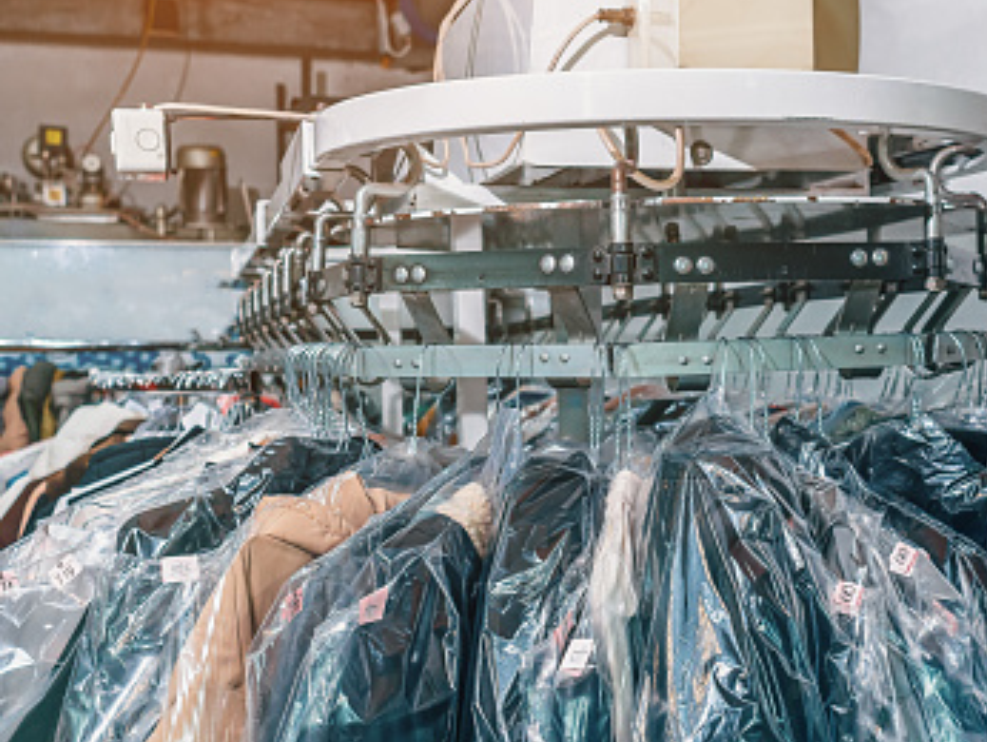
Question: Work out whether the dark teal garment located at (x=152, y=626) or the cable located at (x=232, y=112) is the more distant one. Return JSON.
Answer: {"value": "cable"}

